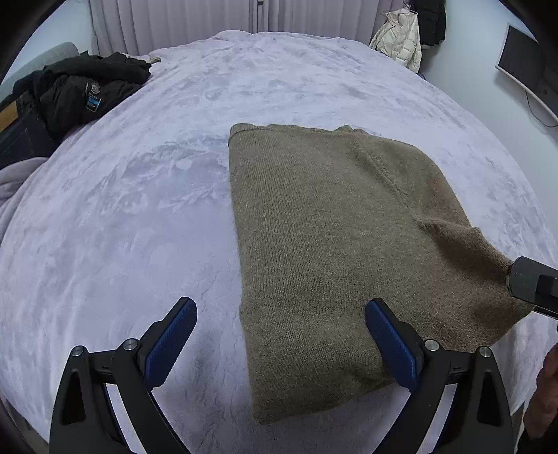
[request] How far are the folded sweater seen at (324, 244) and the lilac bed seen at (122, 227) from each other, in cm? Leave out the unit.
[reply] 20.2
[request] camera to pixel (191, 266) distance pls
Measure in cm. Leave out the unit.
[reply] 16.6
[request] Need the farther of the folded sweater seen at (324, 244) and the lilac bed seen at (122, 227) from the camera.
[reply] lilac bed
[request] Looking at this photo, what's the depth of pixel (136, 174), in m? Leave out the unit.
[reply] 0.222
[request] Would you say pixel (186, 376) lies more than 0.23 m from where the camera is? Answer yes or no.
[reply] No
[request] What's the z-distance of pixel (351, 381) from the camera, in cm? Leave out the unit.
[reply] 9.2
